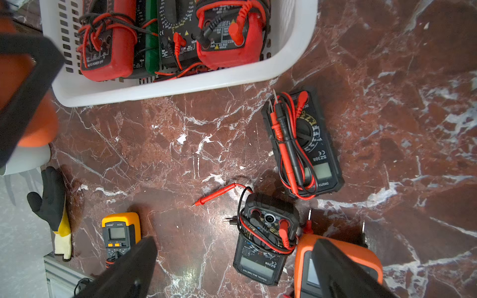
1. Sideways distance, fingertips to the small black multimeter located at (259, 263) in inches? Count right as positive.
1.3
2. The orange multimeter located at (121, 228) sits on which side of the fingers, left or right?
left
3. In the direction the fingers point, how far is the white perforated basket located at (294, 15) ahead of the jaws in inches?
3.4
4. How far forward is the orange multimeter located at (121, 228), measured from the fingertips along where the gripper points in inches?
6.7
5. From the wrist camera, does the white perforated basket show up left or right of the gripper?
right
6. Along the gripper's forward direction, how far do the fingertips have left to the small black multimeter located at (259, 263) in inches?
3.0
